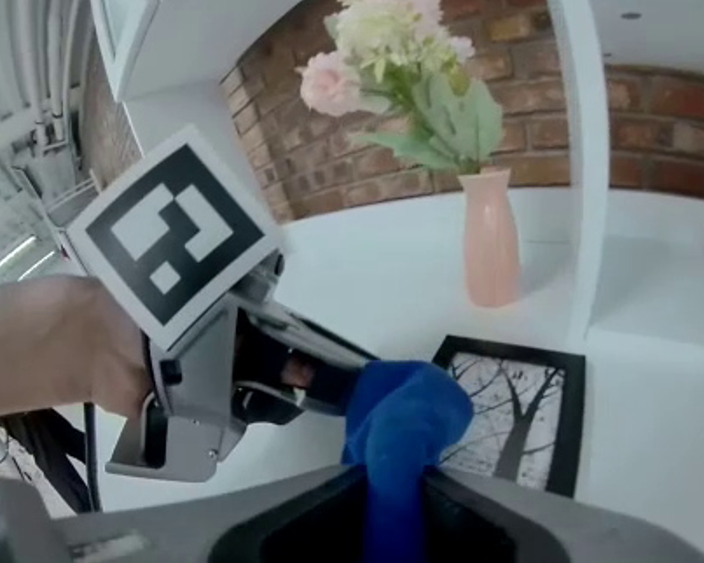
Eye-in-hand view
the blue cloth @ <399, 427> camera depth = 94 mm.
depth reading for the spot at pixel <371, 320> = 297 mm.
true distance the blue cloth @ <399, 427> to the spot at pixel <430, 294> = 229 mm.
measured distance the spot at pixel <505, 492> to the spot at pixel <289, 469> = 161 mm.
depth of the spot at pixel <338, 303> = 366 mm.
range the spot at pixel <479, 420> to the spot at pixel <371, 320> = 177 mm.
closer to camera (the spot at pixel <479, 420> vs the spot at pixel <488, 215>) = The spot at pixel <479, 420>.
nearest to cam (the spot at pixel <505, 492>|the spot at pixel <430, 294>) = The spot at pixel <505, 492>.
